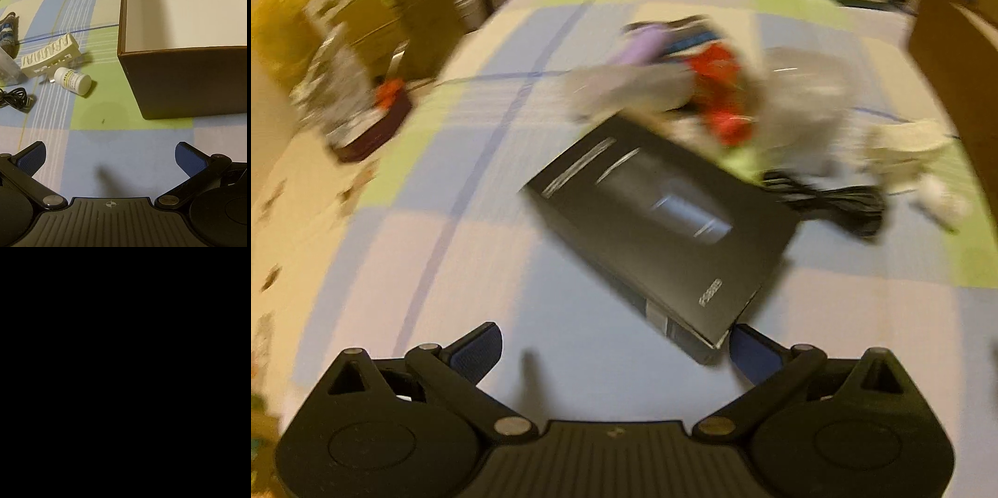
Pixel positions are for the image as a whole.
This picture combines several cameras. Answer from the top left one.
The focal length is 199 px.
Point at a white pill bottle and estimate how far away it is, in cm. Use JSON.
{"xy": [74, 81], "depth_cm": 24.1}
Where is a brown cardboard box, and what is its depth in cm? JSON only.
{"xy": [217, 82], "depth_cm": 13.5}
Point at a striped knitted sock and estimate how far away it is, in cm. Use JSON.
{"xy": [6, 35], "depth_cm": 34.9}
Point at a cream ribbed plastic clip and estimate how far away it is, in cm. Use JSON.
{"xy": [50, 53], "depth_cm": 25.6}
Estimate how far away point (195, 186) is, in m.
0.064
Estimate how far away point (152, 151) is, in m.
0.201
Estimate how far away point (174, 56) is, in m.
0.114
